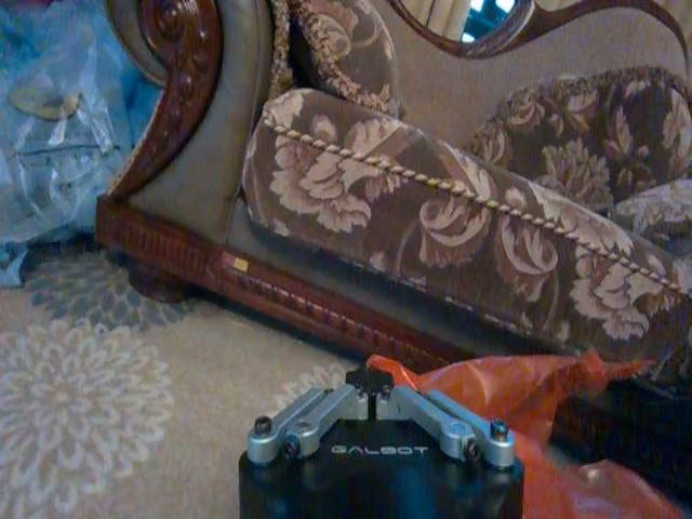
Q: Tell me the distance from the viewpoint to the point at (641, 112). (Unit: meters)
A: Its depth is about 1.272 m.
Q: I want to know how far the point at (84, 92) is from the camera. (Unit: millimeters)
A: That's 758 mm.
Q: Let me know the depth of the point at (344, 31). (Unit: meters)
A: 0.721 m.
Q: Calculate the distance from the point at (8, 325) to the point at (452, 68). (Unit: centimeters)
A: Close to 149.4 cm.
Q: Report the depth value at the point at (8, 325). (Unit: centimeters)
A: It's about 63.2 cm away.
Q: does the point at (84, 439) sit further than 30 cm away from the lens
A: yes
